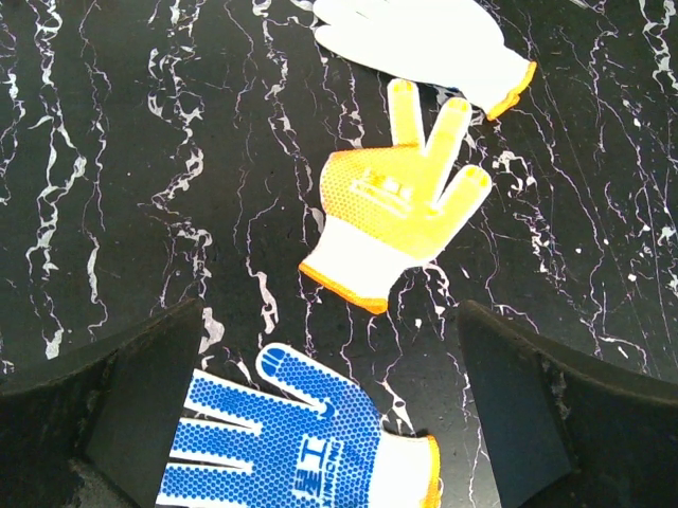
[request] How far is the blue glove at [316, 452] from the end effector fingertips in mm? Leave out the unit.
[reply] 206
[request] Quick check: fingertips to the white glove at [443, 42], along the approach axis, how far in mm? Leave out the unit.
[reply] 337
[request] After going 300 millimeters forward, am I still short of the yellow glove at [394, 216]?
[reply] no
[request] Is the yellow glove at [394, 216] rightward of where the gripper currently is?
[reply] yes
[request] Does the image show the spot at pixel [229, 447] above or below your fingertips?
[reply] below
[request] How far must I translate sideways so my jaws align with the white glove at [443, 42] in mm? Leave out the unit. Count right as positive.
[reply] 107
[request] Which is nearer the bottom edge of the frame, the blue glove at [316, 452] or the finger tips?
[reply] the blue glove at [316, 452]
